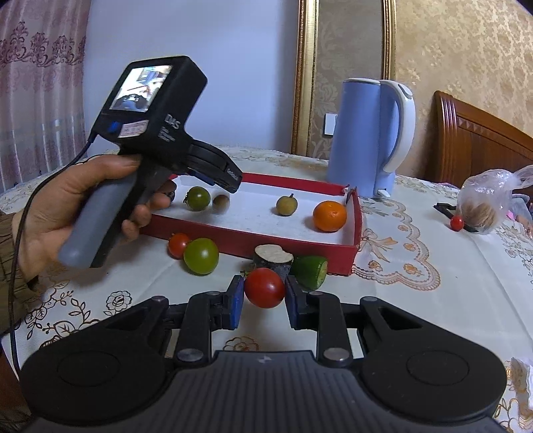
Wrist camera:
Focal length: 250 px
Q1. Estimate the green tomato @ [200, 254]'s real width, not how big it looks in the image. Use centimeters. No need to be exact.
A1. 3 cm

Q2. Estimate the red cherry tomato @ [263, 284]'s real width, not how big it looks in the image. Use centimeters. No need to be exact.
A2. 2 cm

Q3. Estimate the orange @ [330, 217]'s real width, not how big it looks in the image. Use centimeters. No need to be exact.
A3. 4 cm

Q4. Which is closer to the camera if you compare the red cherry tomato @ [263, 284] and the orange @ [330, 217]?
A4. the red cherry tomato

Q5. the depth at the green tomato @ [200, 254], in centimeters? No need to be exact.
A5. 23 cm

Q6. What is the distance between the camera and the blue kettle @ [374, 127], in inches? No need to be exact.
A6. 16 in

